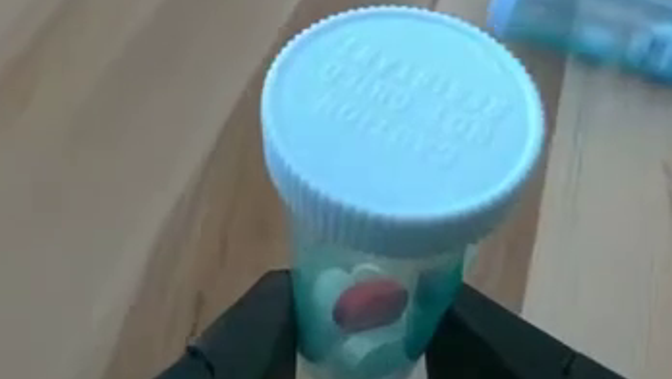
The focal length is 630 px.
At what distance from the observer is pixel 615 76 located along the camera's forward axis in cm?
19.3

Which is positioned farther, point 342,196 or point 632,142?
point 632,142

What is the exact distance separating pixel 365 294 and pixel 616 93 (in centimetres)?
14.2

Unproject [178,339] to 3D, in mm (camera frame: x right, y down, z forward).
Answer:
(-35, 33, 136)

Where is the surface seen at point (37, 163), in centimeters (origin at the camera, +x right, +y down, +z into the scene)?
(-8.0, -0.7, 16.4)

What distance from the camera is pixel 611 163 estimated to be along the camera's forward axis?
6.76 inches

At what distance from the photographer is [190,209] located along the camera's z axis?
15.7cm

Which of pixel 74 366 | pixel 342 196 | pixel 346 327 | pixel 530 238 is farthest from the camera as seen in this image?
pixel 530 238

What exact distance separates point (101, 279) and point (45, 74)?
2.98 inches

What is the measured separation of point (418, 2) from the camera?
0.694ft

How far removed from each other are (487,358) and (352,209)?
3.0 cm

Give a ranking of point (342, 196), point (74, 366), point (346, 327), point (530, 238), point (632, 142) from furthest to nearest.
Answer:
1. point (632, 142)
2. point (530, 238)
3. point (74, 366)
4. point (346, 327)
5. point (342, 196)

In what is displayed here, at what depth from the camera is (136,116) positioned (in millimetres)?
175

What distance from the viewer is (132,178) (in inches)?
6.38

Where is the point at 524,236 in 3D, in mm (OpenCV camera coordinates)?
(46, 12, 156)

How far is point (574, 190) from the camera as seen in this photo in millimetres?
165

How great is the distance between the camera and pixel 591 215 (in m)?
0.160

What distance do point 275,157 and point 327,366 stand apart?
47mm

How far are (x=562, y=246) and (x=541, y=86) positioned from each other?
0.186ft

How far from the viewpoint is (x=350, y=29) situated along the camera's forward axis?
0.074 m

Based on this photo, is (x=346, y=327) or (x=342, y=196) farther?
(x=346, y=327)

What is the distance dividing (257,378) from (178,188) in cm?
10.1

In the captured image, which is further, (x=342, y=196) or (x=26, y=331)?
(x=26, y=331)
